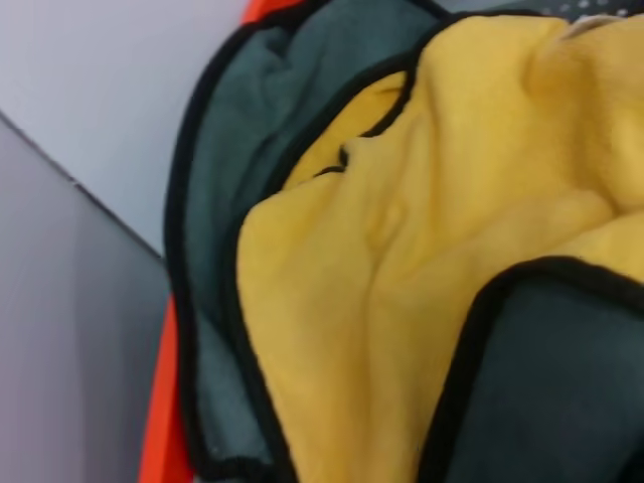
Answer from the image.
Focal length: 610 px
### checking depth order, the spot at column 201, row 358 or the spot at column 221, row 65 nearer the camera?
The spot at column 201, row 358

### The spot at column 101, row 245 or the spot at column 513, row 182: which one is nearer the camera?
The spot at column 513, row 182

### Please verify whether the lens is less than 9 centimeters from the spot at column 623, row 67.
No

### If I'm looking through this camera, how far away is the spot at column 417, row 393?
~22.4 centimeters

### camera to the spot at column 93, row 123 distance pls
~34.6 centimeters

